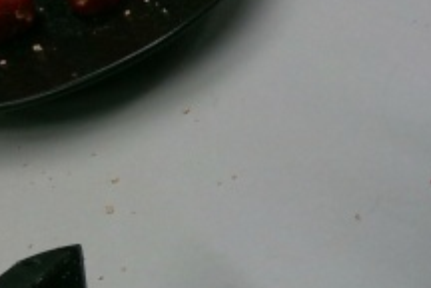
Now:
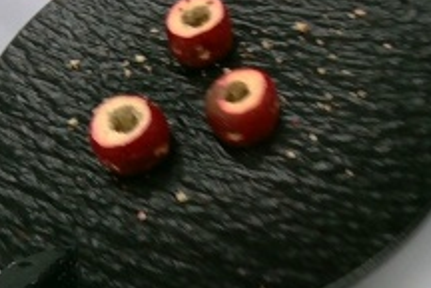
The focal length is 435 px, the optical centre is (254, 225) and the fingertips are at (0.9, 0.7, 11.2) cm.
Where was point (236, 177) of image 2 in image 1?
[83, 31]
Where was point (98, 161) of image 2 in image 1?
out of view
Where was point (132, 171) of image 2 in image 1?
[0, 35]
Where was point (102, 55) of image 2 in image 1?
out of view
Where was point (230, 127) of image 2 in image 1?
out of view
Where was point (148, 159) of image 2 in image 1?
[12, 22]
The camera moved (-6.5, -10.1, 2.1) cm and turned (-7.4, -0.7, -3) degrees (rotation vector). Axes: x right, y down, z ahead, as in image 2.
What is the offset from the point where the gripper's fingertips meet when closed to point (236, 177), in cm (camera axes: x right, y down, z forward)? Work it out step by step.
Same point in image 1: (83, 31)
Lens distortion: small
Without the rotation = (83, 31) rotated by (7.4, 0.7, 3) degrees = (90, -49)
Disparity in y = -49 - 177 = -226 px
Pixels from centre = -49 - 225 = -274 px
Depth = (focal length · move down - pixels from centre · move ahead) / disparity = (435 · (-10.1) - (-274) · 2.1) / (-226) = (-4393.5 - (-575.4)) / (-226) = -3818.1 / (-226) = 16.9 cm
Right of the camera = (x - centre x) · depth / focal length = (236 - 254) · 16.9 / 435 = -0.7 cm
Down from the camera = (y - centre y) · depth / focal length = (177 - 225) · 16.9 / 435 = -1.9 cm
Offset = (right, down, depth) - fingertips = (-0.7, -1.9, 16.9) - (0.9, 0.7, 11.2) = (-1.6, -2.6, 5.7) cm
Between the fingers? no
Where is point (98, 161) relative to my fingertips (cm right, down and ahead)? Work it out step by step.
Same point in image 1: out of view, so can't triangulate
Depth ≈ 18.4 cm
Right of the camera = (x - centre x) · depth / focal length = (98 - 254) · 18.4 / 435 = -6.6 cm
Down from the camera = (y - centre y) · depth / focal length = (161 - 225) · 18.4 / 435 = -2.7 cm
Offset = (right, down, depth) - fingertips = (-6.6, -2.7, 18.4) - (0.9, 0.7, 11.2) = (-7.5, -3.4, 7.2) cm
Between the fingers? no
